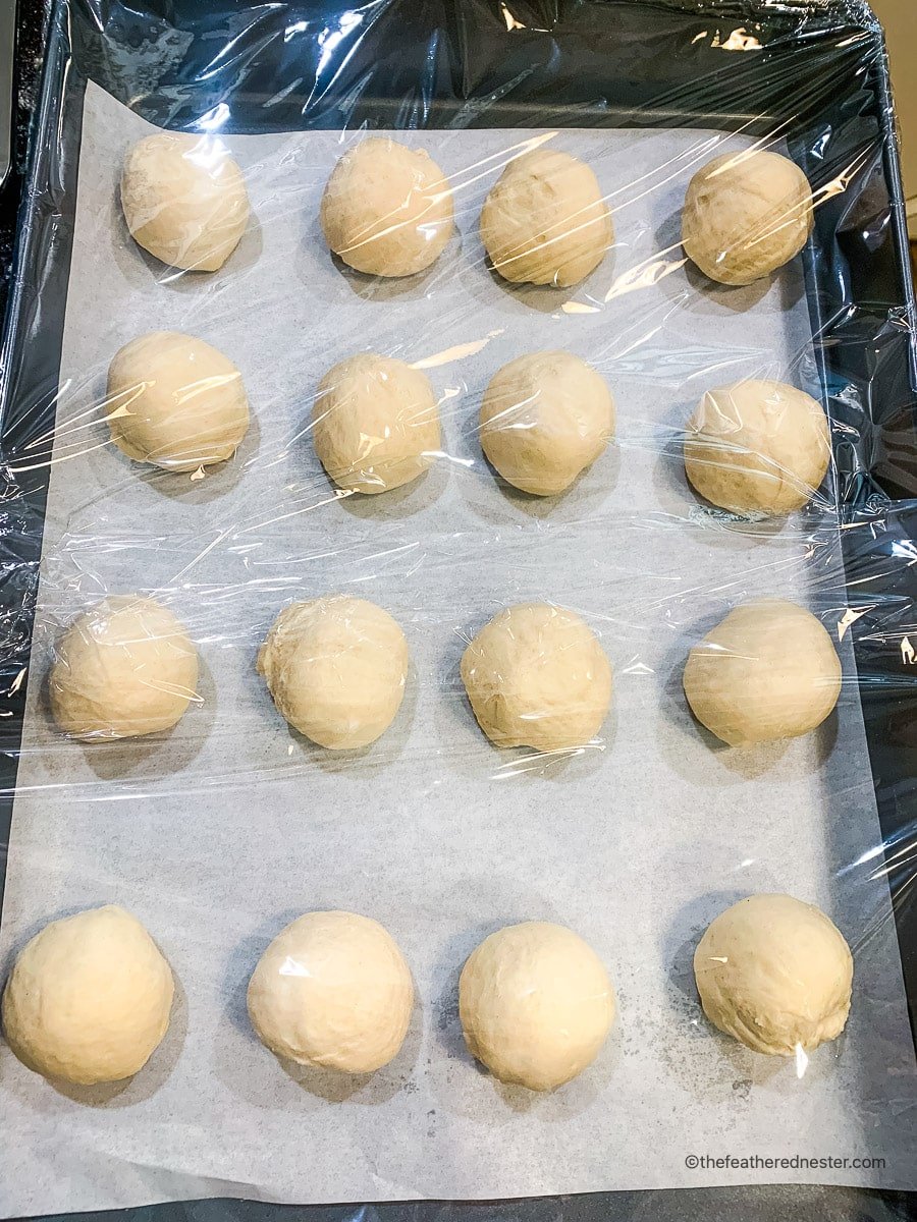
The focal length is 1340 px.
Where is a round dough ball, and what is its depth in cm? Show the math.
Location: (536, 1004)
Opposite edges: (524, 922), (548, 1089)
Apparent span = √((548 − 524)² + (1089 − 922)²) = 169 px
True span ≈ 5.6 cm
Depth = focal length × true span ÷ apparent span = 1340 × 5.6 ÷ 169 = 44.4 cm
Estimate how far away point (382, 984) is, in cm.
44.2
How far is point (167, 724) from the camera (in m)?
0.48
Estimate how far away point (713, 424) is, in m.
0.52
